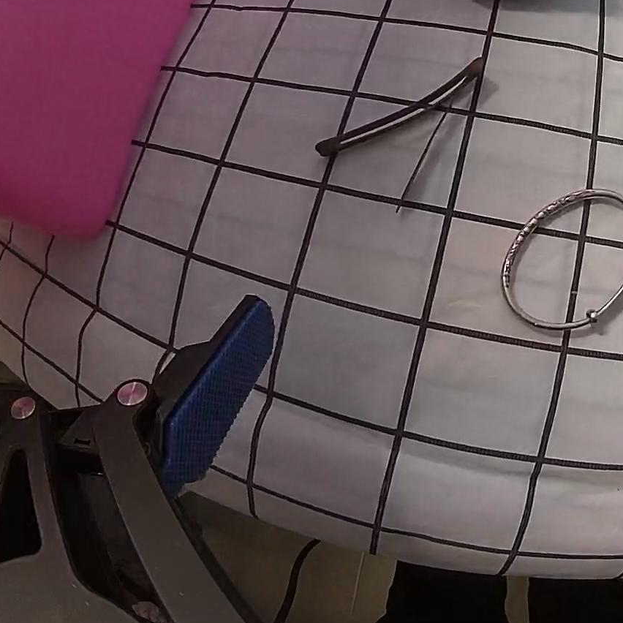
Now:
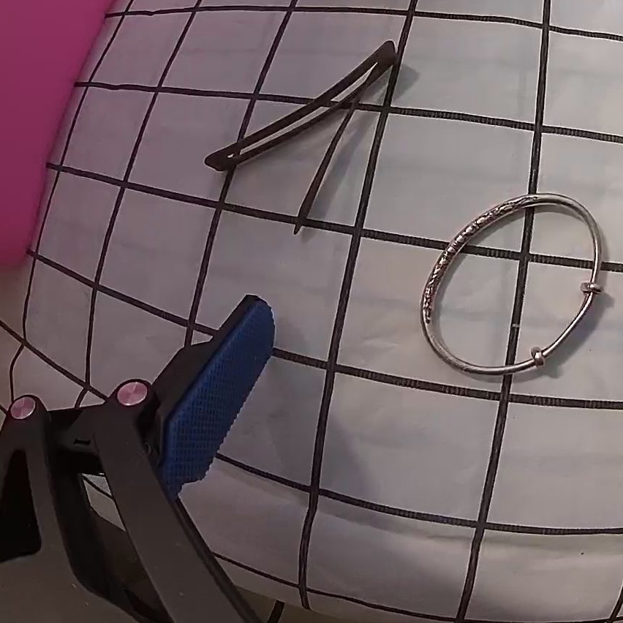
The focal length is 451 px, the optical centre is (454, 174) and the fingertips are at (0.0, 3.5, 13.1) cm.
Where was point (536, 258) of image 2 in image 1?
[592, 240]
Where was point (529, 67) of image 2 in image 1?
[587, 87]
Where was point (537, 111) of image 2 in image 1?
[594, 123]
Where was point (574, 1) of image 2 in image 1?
[622, 33]
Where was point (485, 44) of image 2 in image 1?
[551, 64]
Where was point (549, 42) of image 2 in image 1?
[603, 67]
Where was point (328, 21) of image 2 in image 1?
[416, 33]
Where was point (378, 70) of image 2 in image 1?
[466, 81]
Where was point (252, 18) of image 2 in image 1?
[345, 24]
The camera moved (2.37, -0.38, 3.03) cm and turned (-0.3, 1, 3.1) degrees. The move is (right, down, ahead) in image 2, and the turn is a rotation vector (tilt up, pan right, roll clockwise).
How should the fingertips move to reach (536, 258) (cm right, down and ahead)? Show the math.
Same point in image 1: (592, 240)
Lens distortion: too large to triangulate
Depth by eye ≈ 12.1 cm
Right of the camera = (x - centre x) * depth / focal length = (536 - 454) * 12.1 / 451 = 2.2 cm
Down from the camera = (y - centre y) * depth / focal length = (258 - 174) * 12.1 / 451 = 2.3 cm
From the fingertips = (right, down, depth) - fingertips = (2.2, 2.3, 12.1) - (0.0, 3.5, 13.1) = (2.2, -1.2, -1.0) cm
Between the fingers? maybe
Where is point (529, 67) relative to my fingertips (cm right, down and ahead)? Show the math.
Same point in image 1: (587, 87)
Lens distortion: too large to triangulate
Depth by eye ≈ 14.2 cm
Right of the camera = (x - centre x) * depth / focal length = (529 - 454) * 14.2 / 451 = 2.4 cm
Down from the camera = (y - centre y) * depth / focal length = (67 - 174) * 14.2 / 451 = -3.4 cm
From the fingertips = (right, down, depth) - fingertips = (2.4, -3.4, 14.2) - (0.0, 3.5, 13.1) = (2.4, -6.9, 1.1) cm
Between the fingers? no
